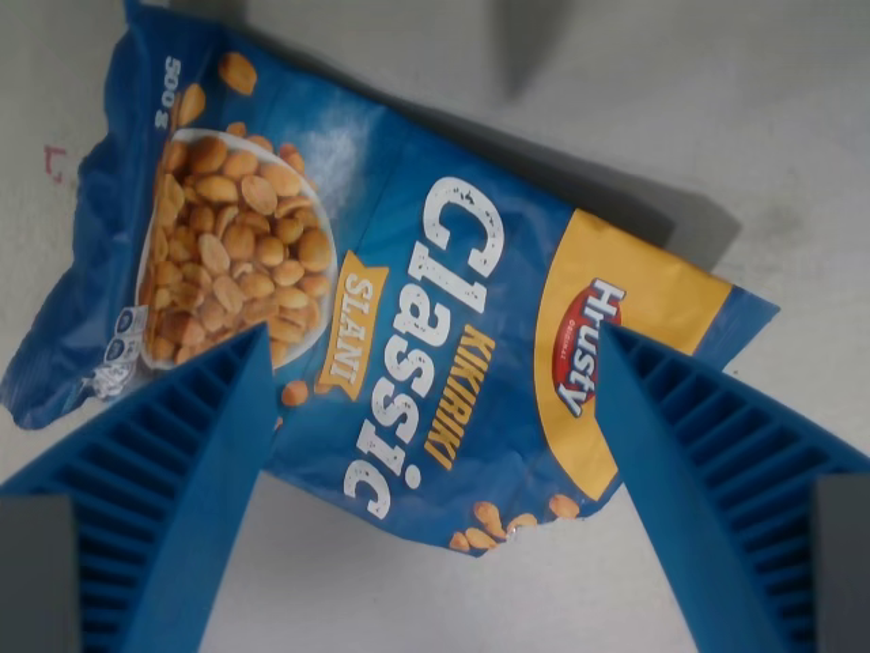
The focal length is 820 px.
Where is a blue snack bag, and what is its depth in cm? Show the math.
Pixel: (432, 295)
Edges: (335, 504), (455, 146)
Apparent size = sqrt((455 - 335)^2 + (504 - 146)^2) = 378 px
Real size ≈ 13.8 cm
Depth = focal length * real size / apparent size = 820 * 13.8 / 378 = 29.9 cm
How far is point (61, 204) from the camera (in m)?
0.279
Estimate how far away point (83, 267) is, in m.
0.250
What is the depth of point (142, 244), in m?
0.247
